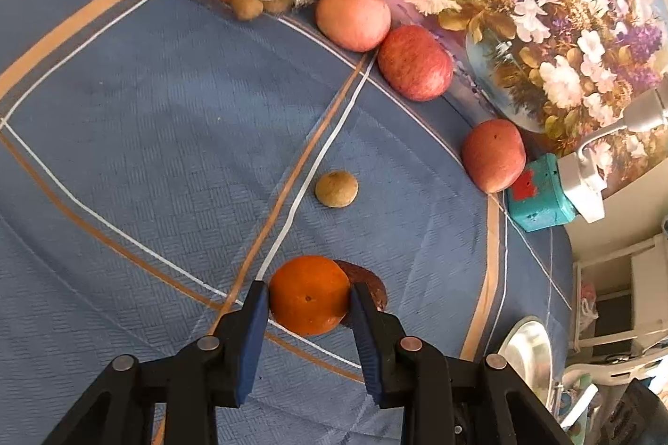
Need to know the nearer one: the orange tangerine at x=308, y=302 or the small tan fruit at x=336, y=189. I'd say the orange tangerine.
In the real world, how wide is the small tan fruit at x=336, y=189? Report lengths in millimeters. About 28 millimeters across.
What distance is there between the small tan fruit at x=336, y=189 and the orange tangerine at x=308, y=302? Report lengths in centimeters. I get 8.3 centimeters.
